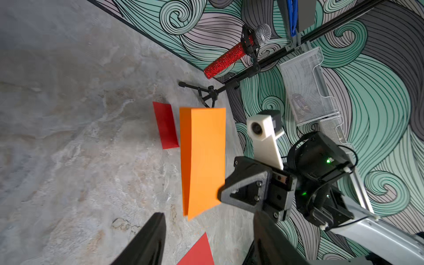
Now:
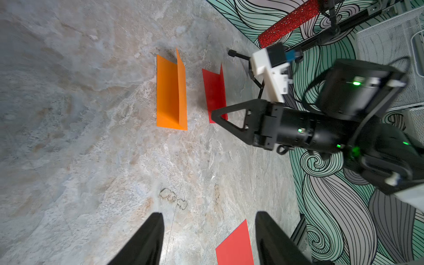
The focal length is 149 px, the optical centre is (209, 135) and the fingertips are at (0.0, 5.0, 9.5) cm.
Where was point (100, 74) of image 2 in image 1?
[43, 122]
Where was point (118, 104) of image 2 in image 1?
[64, 147]
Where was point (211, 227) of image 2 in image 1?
[169, 247]
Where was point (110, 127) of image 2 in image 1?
[55, 170]
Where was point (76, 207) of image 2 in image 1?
[17, 255]
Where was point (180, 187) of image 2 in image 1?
[134, 214]
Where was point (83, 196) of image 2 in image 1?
[25, 243]
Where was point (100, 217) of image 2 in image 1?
[45, 260]
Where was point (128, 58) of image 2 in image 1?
[74, 103]
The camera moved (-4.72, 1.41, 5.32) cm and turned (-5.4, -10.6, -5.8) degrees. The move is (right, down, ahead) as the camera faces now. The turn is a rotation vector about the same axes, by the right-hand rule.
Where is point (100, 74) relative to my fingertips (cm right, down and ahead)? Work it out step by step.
Match in image 1: (43, 122)
Lens distortion: small, but non-square pixels can throw off triangulation
Depth by eye ≈ 19.5 cm
Right of the camera ≈ -14.3 cm
Down from the camera ≈ -7.5 cm
Offset = (right, down, depth) - fingertips = (-14.3, -7.5, 19.5) - (0.0, 5.0, 9.5) = (-14.3, -12.5, 10.0) cm
Between the fingers? no
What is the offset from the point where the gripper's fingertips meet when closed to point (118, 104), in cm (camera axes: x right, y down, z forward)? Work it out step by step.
Match in image 1: (64, 147)
Lens distortion: small, but non-square pixels can throw off triangulation
Depth by eye ≈ 20.5 cm
Right of the camera ≈ -12.5 cm
Down from the camera ≈ -4.0 cm
Offset = (right, down, depth) - fingertips = (-12.5, -4.0, 20.5) - (0.0, 5.0, 9.5) = (-12.5, -9.0, 11.0) cm
Between the fingers? no
